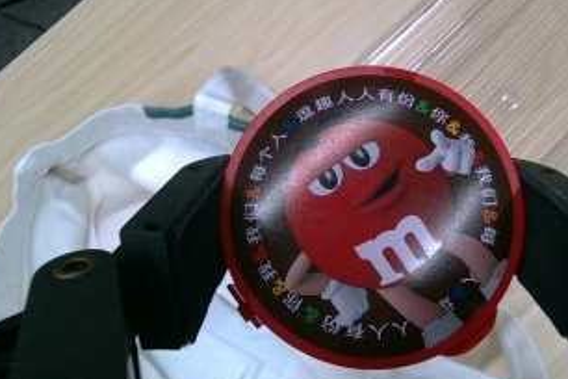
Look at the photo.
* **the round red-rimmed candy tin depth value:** 9 centimetres
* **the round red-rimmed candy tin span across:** 7 centimetres
